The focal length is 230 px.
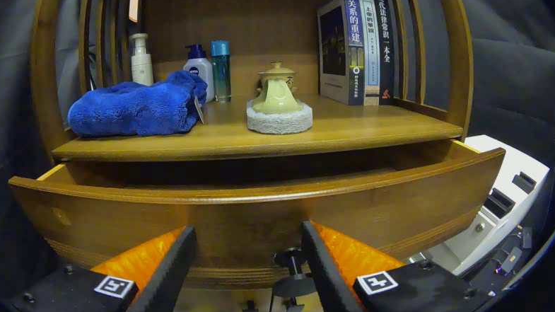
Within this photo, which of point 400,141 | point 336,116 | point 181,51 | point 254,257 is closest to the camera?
point 254,257

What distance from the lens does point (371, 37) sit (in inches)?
13.56

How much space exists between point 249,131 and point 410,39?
1.240 feet

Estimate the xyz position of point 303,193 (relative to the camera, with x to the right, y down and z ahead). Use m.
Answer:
(0.017, 0.028, 0.144)

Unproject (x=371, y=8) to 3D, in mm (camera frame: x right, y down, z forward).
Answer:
(196, -309, 318)

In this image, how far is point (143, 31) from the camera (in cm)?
42.5

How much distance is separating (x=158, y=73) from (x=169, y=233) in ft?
1.713

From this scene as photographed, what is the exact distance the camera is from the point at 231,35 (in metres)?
0.477

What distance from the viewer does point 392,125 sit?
0.852 ft

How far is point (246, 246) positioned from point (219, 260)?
0.029 m

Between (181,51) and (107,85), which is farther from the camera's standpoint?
(181,51)

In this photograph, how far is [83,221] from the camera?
0.133 meters

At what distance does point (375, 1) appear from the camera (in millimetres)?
312

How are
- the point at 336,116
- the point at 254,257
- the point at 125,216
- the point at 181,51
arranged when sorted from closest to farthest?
the point at 125,216 → the point at 254,257 → the point at 336,116 → the point at 181,51

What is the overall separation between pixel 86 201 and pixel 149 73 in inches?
15.88

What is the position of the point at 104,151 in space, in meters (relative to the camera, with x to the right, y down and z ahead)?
(-0.178, 0.000, 0.188)

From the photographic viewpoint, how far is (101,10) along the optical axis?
0.233 metres

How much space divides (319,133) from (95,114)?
26.6 cm

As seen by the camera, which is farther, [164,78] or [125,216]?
[164,78]

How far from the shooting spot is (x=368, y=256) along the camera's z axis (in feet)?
0.337

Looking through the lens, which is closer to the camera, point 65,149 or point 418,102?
point 65,149

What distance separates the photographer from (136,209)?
132 millimetres

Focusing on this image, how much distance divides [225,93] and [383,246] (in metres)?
0.439
